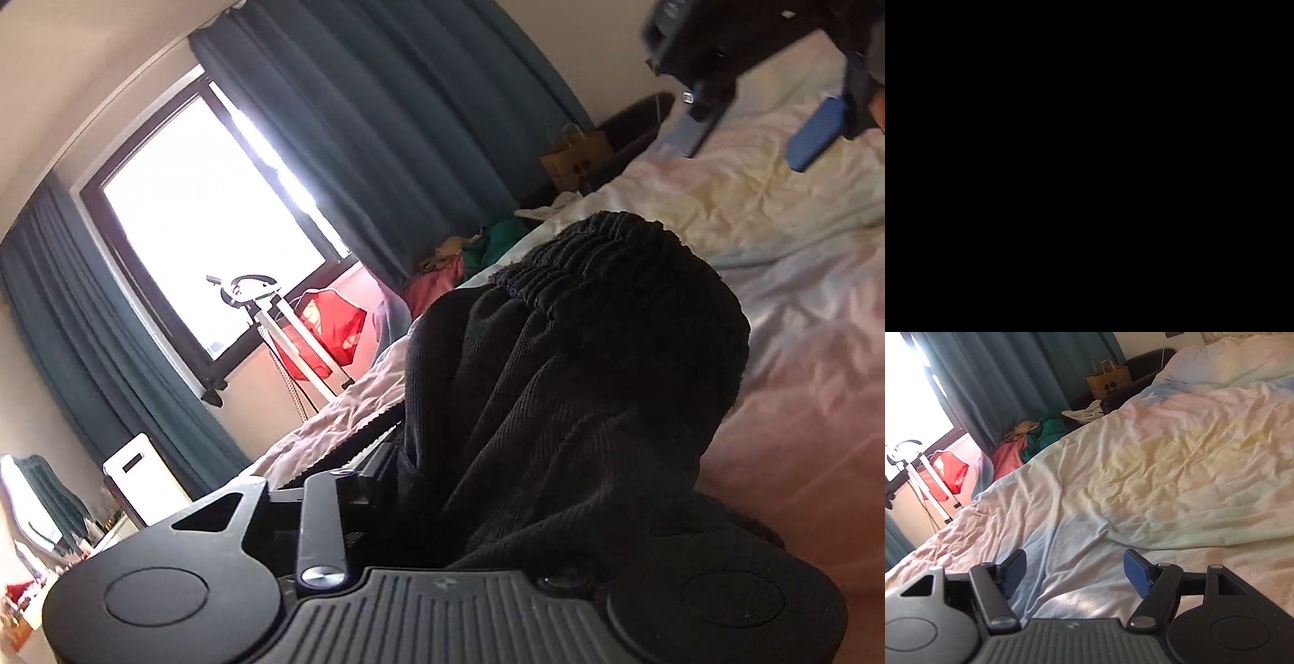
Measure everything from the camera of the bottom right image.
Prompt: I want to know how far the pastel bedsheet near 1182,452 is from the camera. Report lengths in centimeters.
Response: 47 centimeters

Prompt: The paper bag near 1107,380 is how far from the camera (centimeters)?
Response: 157 centimeters

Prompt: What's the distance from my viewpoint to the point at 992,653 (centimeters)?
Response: 4 centimeters

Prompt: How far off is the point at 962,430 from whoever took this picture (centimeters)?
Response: 165 centimeters

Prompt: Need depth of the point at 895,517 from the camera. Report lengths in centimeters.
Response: 147 centimeters

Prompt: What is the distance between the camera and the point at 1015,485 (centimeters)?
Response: 67 centimeters

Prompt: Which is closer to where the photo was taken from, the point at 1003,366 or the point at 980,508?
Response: The point at 980,508

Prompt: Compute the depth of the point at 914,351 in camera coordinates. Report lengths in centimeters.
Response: 125 centimeters

